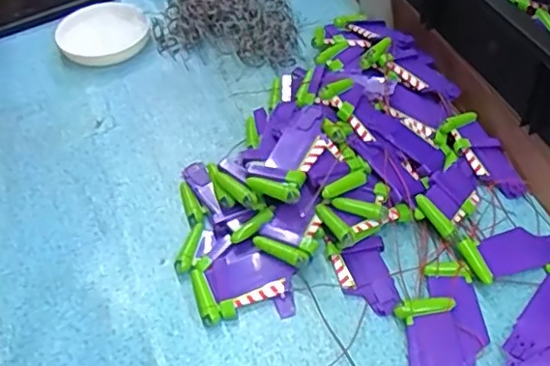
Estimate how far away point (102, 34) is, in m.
0.618
